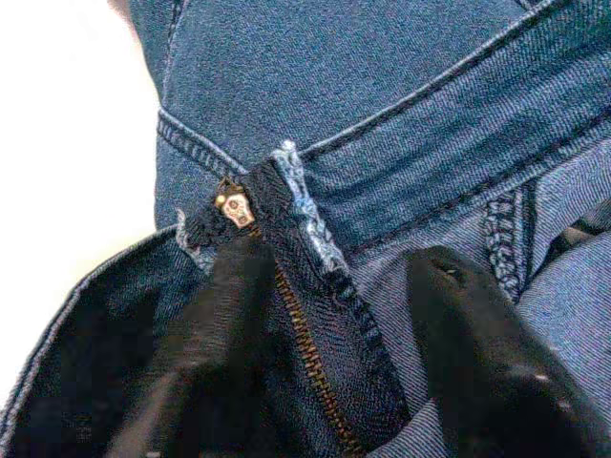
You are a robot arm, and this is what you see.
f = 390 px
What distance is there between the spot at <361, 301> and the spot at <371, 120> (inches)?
2

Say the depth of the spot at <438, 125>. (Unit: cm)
11

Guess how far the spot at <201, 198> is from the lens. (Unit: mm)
126

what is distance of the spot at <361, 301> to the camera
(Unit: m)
0.10

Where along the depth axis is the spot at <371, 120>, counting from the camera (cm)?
11

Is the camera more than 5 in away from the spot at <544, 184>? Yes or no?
no

